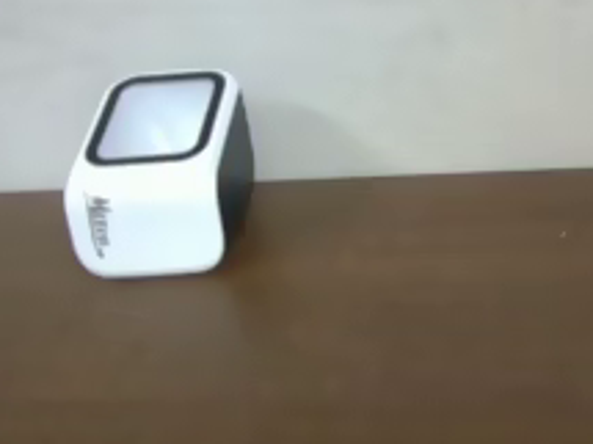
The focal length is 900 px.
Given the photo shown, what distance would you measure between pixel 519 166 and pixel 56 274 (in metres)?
0.309

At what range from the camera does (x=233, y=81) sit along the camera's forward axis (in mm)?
596

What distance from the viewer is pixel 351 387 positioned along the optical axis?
42.3 centimetres

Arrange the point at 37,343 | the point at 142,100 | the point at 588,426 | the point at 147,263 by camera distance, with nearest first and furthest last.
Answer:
the point at 588,426 < the point at 37,343 < the point at 147,263 < the point at 142,100

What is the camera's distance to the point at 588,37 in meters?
0.562

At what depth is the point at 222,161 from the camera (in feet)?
1.814

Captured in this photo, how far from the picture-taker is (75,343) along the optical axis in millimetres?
509

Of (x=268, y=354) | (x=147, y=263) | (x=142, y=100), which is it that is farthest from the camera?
(x=142, y=100)

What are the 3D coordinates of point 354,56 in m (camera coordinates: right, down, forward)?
(0.041, -0.111, 0.614)

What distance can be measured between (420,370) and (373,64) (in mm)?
259

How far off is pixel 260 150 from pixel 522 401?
13.11 inches

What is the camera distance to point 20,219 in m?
0.682

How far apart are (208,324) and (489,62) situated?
9.95 inches

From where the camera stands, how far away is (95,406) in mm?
450

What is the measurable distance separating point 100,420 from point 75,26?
0.320 meters

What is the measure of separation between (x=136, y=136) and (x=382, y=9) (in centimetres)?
17.4

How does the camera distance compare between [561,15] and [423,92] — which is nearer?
[561,15]

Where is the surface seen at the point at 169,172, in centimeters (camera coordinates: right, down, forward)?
(-6.9, -2.8, 54.2)

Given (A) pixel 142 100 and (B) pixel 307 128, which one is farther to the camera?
(B) pixel 307 128

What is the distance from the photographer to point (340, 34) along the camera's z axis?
2.000ft

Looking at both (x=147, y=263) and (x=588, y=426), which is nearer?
(x=588, y=426)

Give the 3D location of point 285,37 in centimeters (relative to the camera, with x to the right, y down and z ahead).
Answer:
(-0.4, -12.3, 62.2)

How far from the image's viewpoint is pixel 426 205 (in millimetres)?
588
